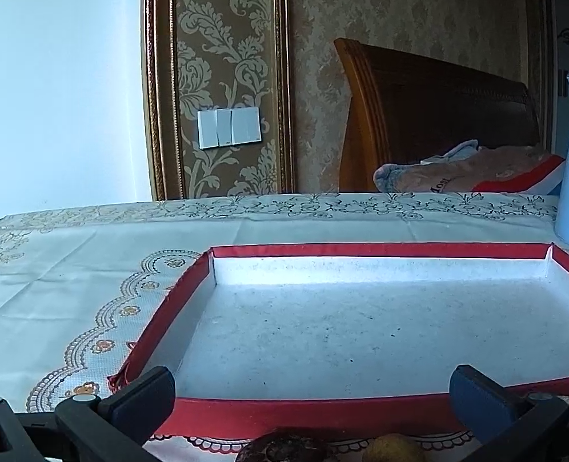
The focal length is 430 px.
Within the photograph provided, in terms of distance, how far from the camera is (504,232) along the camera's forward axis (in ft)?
1.574

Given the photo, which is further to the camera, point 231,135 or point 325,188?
point 325,188

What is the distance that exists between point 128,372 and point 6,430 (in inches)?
5.37

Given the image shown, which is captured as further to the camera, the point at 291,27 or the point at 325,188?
the point at 325,188

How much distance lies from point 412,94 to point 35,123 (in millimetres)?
1184

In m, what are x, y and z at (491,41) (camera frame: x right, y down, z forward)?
(1.112, -1.076, 2.004)

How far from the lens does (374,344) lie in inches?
10.68

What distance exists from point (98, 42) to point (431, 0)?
1403 millimetres

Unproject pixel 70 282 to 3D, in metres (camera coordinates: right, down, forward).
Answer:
(-0.215, 0.048, 0.389)

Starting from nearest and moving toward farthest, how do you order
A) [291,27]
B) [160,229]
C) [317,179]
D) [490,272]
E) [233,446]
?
[233,446]
[490,272]
[160,229]
[291,27]
[317,179]

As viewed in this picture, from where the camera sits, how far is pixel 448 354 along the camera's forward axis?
0.829 ft

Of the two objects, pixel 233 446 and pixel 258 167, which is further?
pixel 258 167

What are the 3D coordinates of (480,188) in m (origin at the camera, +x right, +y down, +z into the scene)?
(0.546, -0.127, 1.113)

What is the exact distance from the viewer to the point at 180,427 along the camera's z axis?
0.188m

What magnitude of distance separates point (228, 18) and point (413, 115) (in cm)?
74.8

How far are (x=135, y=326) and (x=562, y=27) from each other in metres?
3.999

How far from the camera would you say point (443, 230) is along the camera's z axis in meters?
0.495

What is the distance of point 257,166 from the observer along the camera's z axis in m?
1.099

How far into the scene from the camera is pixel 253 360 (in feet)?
0.853

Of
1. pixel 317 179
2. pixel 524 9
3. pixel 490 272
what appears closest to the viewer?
pixel 490 272

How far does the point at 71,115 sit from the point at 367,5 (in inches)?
40.99

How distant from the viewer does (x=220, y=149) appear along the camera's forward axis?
3.327 feet

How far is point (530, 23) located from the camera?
235.2 centimetres
